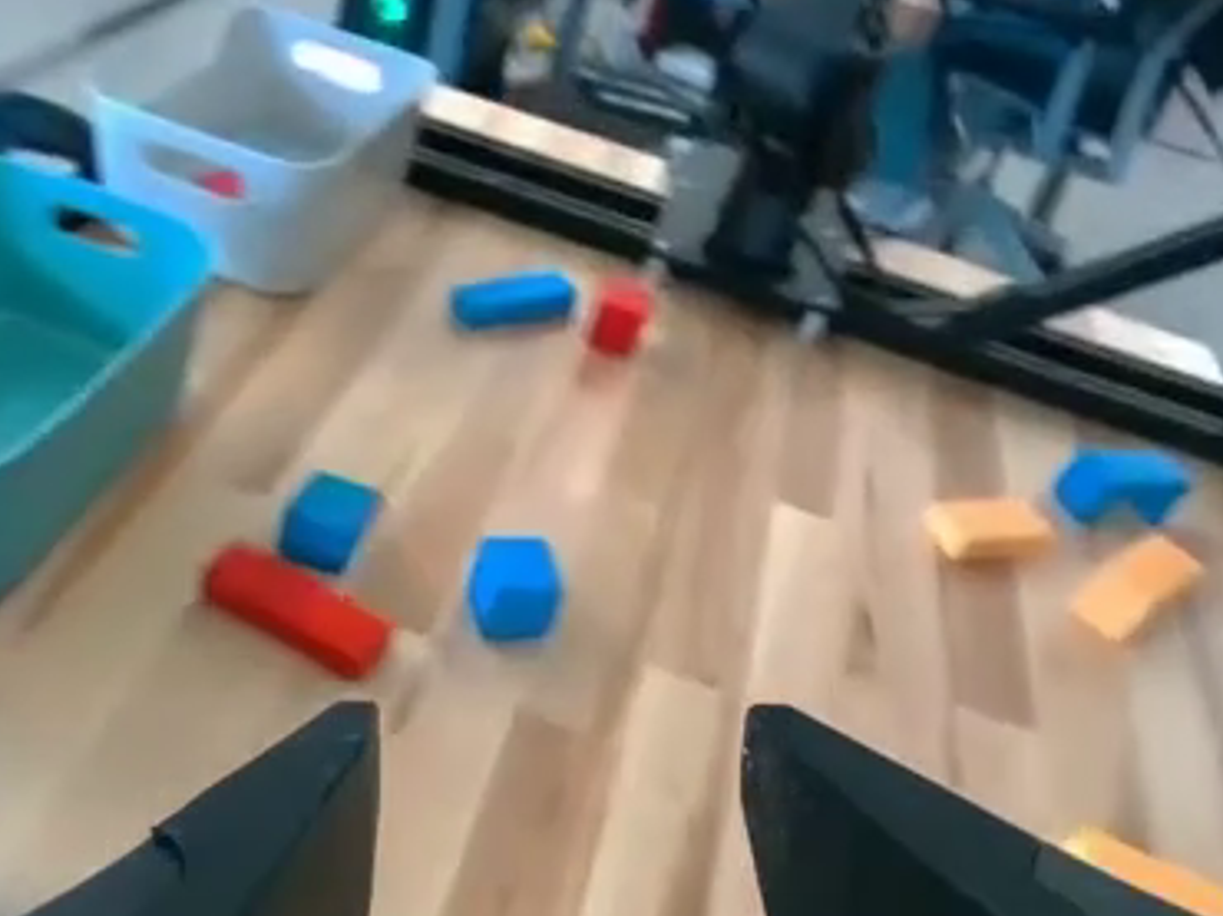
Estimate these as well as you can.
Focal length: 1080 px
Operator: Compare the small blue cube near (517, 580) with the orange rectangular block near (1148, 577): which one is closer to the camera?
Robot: the small blue cube
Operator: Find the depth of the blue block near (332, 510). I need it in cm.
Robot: approx. 44.7 centimeters
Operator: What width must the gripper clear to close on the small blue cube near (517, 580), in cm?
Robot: approx. 3.8 centimeters
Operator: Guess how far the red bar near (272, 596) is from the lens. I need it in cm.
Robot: approx. 41.4 centimeters
